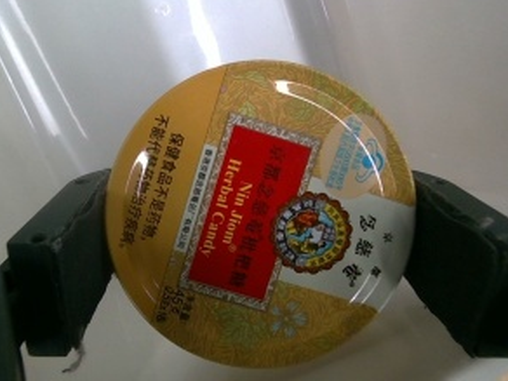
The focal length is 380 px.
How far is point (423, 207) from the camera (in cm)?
8.5
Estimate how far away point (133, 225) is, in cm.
8.4
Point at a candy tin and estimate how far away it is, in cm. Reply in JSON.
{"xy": [258, 218], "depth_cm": 8.3}
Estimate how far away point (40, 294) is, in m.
0.067
